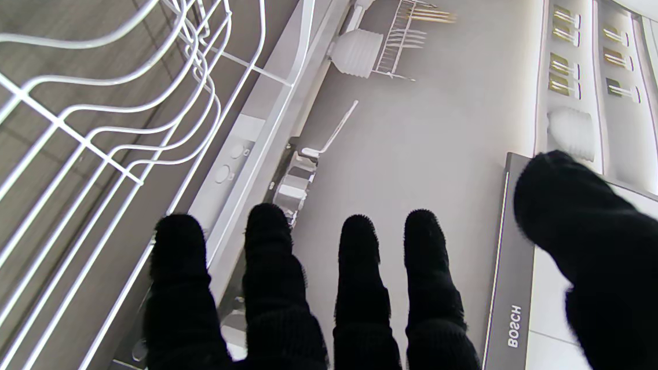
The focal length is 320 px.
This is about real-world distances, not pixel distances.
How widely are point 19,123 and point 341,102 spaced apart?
0.413 meters

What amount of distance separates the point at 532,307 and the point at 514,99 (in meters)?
0.347

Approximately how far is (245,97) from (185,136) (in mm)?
211

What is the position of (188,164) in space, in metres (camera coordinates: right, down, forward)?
(-0.173, -0.025, 0.396)

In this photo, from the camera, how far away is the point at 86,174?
0.741 feet

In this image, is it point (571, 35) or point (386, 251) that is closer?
point (386, 251)

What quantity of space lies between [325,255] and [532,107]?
0.443 m

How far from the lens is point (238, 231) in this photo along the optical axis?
450 millimetres

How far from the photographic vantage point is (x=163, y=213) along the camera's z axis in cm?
37.8

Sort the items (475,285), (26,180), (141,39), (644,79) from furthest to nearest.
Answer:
(644,79), (475,285), (141,39), (26,180)

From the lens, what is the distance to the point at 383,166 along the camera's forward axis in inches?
19.05

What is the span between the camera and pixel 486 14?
0.615m

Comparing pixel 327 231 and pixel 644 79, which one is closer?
pixel 327 231

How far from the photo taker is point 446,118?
520mm

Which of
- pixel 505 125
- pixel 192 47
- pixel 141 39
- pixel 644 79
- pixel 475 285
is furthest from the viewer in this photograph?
pixel 644 79

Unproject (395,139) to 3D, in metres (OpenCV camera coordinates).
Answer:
(0.106, -0.072, 0.500)

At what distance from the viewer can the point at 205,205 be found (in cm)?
46.8

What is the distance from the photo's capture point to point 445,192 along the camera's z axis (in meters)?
0.473

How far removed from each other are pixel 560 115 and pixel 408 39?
0.307 metres

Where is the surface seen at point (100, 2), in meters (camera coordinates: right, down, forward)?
(-0.132, -0.106, 0.183)

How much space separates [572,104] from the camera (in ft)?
1.865

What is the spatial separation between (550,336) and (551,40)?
0.552 meters

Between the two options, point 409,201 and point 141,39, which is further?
point 409,201
